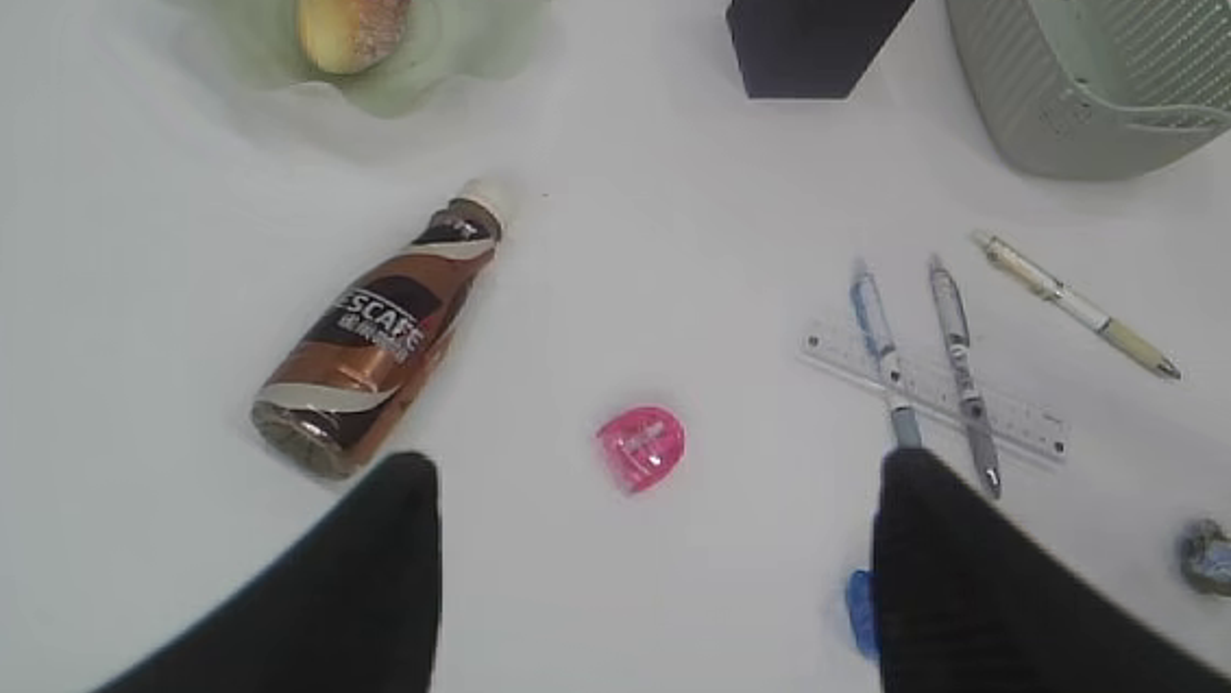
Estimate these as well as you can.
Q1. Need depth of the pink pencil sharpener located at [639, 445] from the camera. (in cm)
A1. 53.0cm

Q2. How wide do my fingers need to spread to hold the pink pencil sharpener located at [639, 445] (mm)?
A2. 42mm

